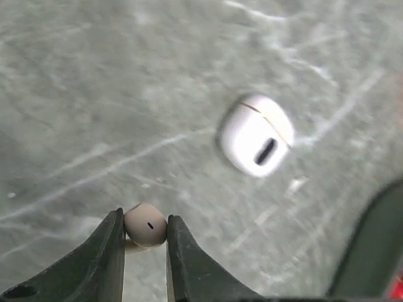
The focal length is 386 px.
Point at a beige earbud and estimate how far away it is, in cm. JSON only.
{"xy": [147, 227], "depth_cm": 12.5}
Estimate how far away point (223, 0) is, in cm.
20.0
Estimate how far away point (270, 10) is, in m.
0.22
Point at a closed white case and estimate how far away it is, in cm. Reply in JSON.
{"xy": [255, 136], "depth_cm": 22.6}
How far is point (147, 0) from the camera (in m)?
0.17
